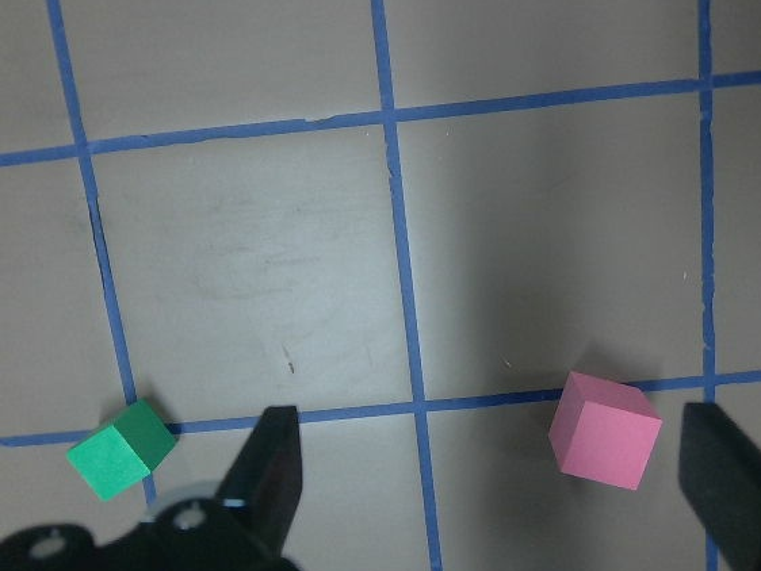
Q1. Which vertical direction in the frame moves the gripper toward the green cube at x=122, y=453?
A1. down

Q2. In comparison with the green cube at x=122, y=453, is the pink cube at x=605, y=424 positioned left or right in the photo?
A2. right

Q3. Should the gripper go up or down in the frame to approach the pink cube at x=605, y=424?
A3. down

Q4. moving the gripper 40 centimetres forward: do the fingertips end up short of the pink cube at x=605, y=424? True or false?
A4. False.

